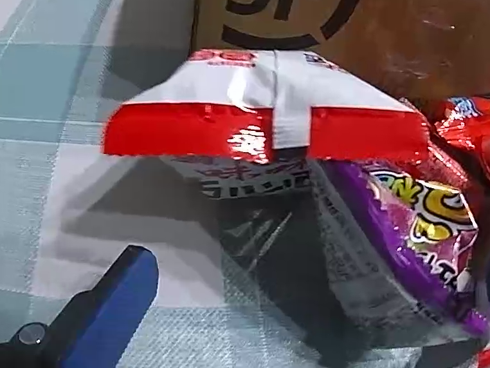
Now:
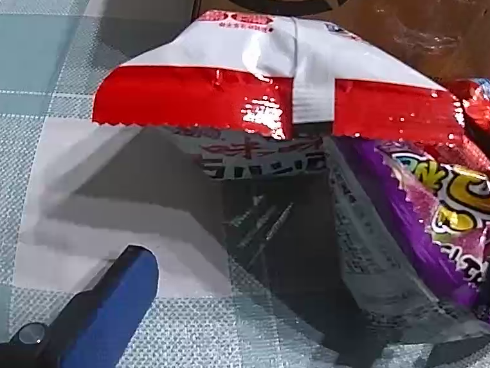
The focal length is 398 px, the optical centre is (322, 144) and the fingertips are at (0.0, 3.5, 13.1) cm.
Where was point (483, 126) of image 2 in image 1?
[457, 144]
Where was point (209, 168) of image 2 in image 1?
[207, 189]
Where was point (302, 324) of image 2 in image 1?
[291, 327]
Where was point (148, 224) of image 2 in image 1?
[154, 238]
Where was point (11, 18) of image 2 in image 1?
[27, 47]
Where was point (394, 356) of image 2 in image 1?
[379, 360]
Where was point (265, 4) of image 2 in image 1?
[255, 41]
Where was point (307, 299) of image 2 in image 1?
[297, 302]
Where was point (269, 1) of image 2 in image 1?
[258, 39]
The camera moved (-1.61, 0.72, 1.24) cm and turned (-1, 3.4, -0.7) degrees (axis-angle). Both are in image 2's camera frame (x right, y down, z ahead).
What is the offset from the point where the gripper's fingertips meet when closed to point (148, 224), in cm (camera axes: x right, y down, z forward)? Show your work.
Match in image 1: (154, 238)
Lens distortion: too large to triangulate
Estimated depth ≈ 14.1 cm
Right of the camera ≈ -6.7 cm
Down from the camera ≈ 3.1 cm
Offset = (right, down, depth) − fingertips = (-6.7, 3.1, 14.1) − (0.0, 3.5, 13.1) = (-6.7, -0.4, 1.0) cm
Is that point where the fingertips would close? no
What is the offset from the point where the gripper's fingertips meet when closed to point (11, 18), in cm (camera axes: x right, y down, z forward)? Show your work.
Match in image 1: (27, 47)
Lens distortion: too large to triangulate
Estimated depth ≈ 17.8 cm
Right of the camera ≈ -19.1 cm
Down from the camera ≈ -7.7 cm
Offset = (right, down, depth) − fingertips = (-19.1, -7.7, 17.8) − (0.0, 3.5, 13.1) = (-19.1, -11.2, 4.7) cm
Is that point where the fingertips would close? no
